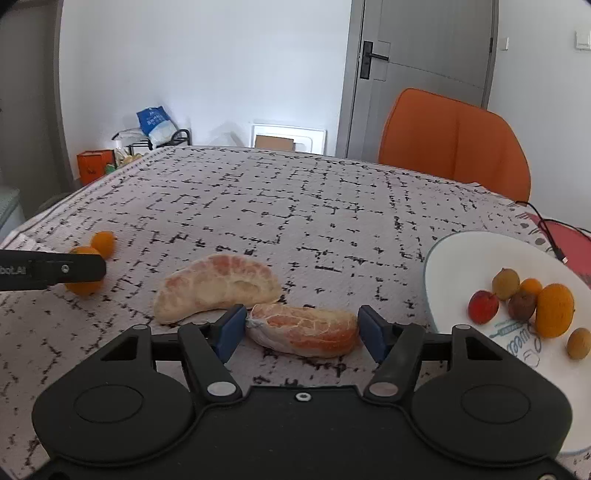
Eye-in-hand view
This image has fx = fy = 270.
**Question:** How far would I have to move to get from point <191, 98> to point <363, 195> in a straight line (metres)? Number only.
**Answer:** 1.76

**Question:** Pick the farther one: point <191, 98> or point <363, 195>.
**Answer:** point <191, 98>

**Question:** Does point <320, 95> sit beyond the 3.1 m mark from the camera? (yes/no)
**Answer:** No

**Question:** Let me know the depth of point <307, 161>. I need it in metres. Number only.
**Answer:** 0.43

